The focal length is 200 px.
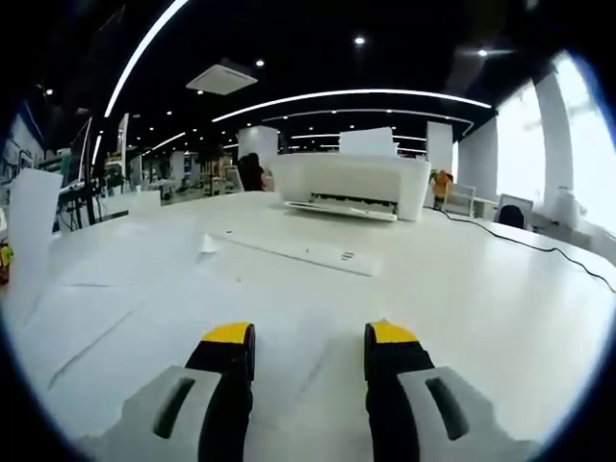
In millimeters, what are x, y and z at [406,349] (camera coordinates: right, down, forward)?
(42, 50, 70)

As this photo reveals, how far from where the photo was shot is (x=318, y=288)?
174 mm

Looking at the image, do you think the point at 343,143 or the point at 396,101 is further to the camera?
the point at 396,101

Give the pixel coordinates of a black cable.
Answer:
(525, 245)

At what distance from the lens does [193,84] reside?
7.319ft

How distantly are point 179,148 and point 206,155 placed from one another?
1.153m

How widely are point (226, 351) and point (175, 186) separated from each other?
18.970ft

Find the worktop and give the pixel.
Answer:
(481, 308)

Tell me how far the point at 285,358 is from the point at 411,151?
5987 mm

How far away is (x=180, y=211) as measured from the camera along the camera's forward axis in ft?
1.644

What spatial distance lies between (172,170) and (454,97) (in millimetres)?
6708

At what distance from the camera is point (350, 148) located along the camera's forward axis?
73.4 centimetres

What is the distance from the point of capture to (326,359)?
9.9 centimetres

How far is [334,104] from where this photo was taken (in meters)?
4.204

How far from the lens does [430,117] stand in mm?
3852

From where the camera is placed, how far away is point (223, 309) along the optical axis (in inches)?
5.40

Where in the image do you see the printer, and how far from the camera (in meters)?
(352,188), 0.510 meters

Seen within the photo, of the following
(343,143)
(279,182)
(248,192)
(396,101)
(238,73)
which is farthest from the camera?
(396,101)

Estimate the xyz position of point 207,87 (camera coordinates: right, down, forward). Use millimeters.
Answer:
(-1724, -2509, 2467)

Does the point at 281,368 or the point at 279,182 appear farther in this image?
the point at 279,182
